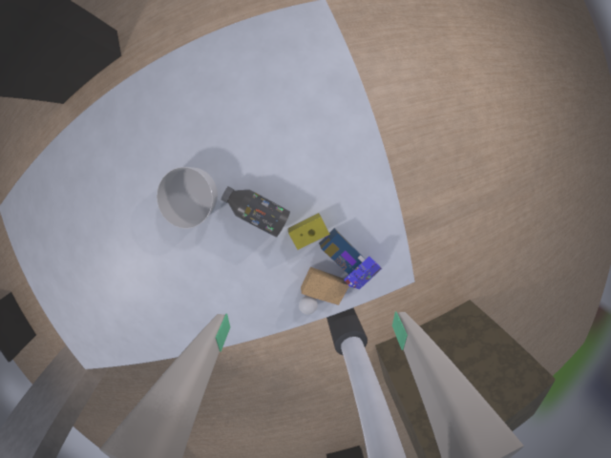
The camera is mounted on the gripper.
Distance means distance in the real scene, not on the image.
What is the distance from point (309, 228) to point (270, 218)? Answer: About 8.0 cm.
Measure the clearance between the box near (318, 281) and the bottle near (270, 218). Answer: About 10.7 cm.
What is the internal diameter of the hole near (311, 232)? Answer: About 1.5 cm.
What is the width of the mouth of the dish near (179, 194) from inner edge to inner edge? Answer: About 11.6 cm.
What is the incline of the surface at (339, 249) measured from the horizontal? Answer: About 0 deg.
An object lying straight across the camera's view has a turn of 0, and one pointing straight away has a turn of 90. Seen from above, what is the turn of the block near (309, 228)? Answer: About 26 deg.
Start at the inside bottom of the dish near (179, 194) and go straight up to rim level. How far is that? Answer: About 4.7 cm.
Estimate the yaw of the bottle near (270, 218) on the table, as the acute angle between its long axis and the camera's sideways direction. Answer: About 30 deg.
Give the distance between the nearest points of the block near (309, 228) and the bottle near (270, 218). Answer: About 1.6 cm.
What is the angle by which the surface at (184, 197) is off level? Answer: About 0 deg.
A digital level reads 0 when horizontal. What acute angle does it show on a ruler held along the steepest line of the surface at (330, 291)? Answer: About 0 deg.
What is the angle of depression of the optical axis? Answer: About 73 deg.
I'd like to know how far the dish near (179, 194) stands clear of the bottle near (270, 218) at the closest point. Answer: About 1.3 cm.
